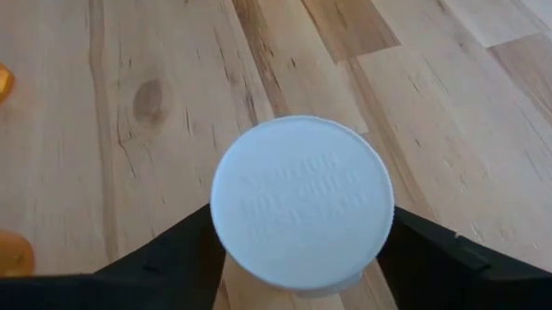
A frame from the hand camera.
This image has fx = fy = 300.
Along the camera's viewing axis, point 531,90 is 16.7 centimetres out.
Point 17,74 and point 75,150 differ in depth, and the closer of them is point 75,150.
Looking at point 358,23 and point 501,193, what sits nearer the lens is point 501,193.
